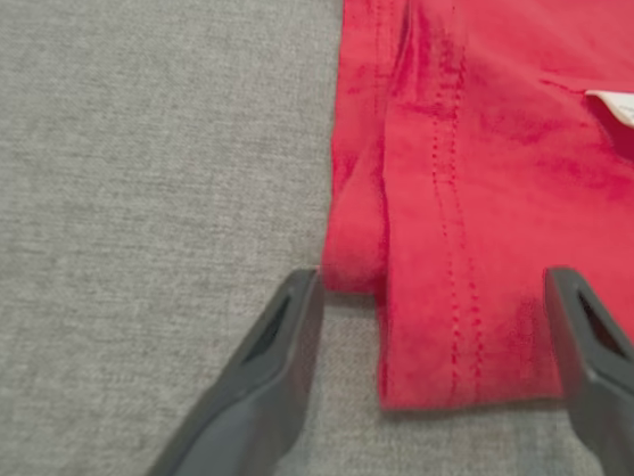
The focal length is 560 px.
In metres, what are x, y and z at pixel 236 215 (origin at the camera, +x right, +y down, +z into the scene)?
(-0.018, -0.005, 0.139)

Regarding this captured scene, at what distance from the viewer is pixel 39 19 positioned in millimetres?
184

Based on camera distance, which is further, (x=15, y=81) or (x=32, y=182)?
(x=15, y=81)

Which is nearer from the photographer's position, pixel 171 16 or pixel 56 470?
pixel 56 470

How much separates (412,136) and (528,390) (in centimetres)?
6.4

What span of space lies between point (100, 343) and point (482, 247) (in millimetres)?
77

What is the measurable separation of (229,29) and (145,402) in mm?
120

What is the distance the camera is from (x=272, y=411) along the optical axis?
82 mm

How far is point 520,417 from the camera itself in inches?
4.34

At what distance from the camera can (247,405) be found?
79mm

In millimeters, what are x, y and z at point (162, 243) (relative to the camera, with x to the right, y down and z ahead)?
(-33, 1, 134)

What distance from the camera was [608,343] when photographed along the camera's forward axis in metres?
0.080

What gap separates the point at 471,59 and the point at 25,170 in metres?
0.109

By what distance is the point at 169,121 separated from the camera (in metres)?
0.157

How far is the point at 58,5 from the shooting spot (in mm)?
189

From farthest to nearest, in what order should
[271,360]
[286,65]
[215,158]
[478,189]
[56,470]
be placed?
1. [286,65]
2. [215,158]
3. [478,189]
4. [56,470]
5. [271,360]

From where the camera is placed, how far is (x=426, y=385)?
0.341 feet

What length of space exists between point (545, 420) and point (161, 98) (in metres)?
0.127

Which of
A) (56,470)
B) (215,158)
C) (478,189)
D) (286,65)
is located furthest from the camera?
(286,65)

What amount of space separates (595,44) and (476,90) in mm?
71

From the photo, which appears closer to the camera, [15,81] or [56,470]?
[56,470]

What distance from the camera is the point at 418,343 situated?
0.103m

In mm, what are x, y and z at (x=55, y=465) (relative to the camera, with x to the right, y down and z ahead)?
(-43, 38, 107)
